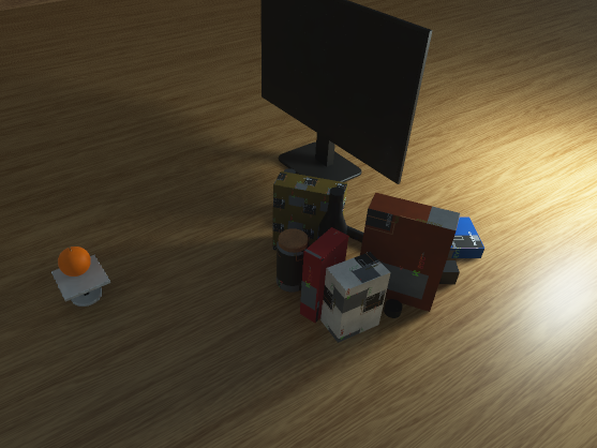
I need to know: is the surface at (299,256) over 100 inches from the camera? Return a boolean.

False

I need to know: is the box located at (354,296) over 80 inches from the camera? Return a boolean.

False

I need to know: is the cap located at (392,308) over 30 inches from the camera? Return a boolean.

True

I need to know: is the surface at (547,394) over 19 inches from the camera? Return a boolean.

True

